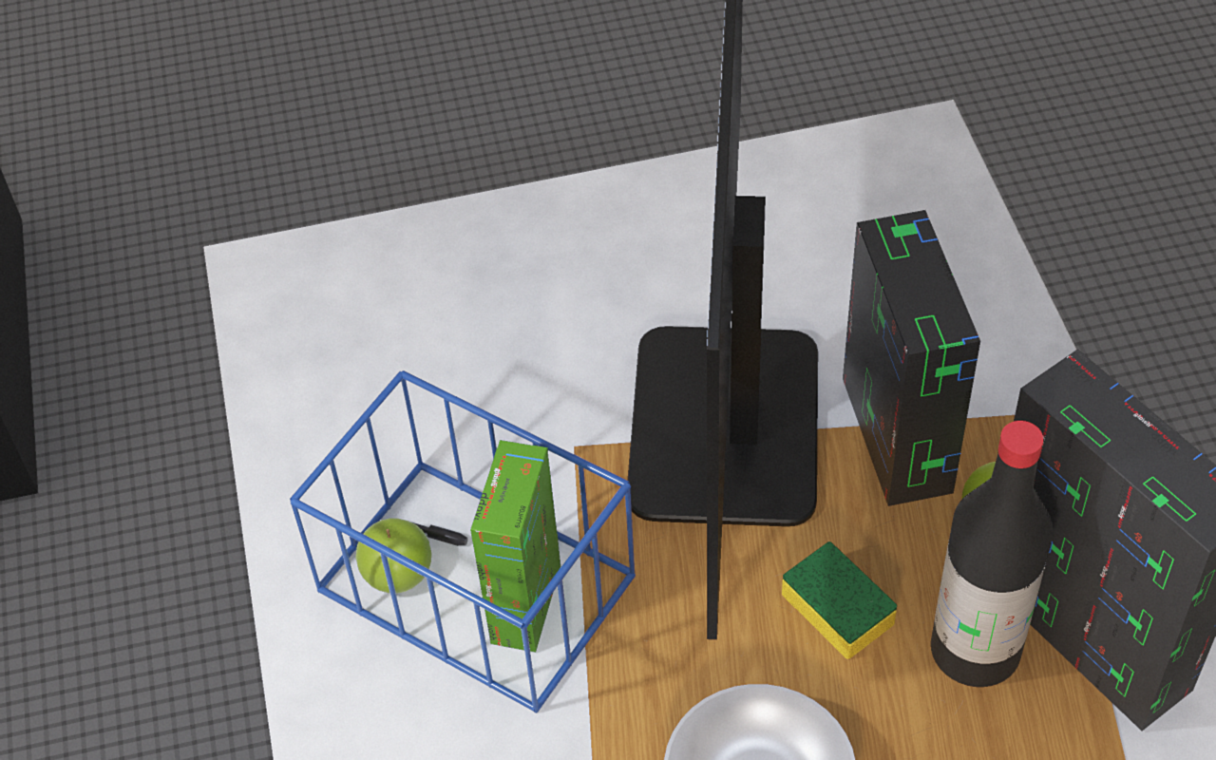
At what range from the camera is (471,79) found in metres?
3.042

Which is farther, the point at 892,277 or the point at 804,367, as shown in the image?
the point at 804,367

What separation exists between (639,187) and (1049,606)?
631mm

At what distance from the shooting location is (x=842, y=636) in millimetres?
1602

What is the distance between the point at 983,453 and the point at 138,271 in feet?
4.945

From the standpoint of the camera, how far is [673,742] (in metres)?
1.544

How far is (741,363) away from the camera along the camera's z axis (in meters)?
1.657

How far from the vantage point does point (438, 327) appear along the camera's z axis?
1864 millimetres

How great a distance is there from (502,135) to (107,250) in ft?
2.023

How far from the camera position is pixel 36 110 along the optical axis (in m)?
3.039

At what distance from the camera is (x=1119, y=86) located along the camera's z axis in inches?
117.04

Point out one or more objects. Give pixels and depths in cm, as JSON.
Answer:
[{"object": "box", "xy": [1122, 540], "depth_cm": 144.3}, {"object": "plug", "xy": [444, 535], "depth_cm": 170.1}]

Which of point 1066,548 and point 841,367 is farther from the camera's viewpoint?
point 841,367

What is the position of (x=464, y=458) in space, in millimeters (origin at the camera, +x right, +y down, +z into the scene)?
(-132, 72, 1767)

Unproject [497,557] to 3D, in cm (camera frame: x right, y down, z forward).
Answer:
(-8.8, 14.0, 152.7)

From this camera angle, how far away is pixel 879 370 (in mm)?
1650

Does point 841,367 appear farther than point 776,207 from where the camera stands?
No

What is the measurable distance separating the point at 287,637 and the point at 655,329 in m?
0.456
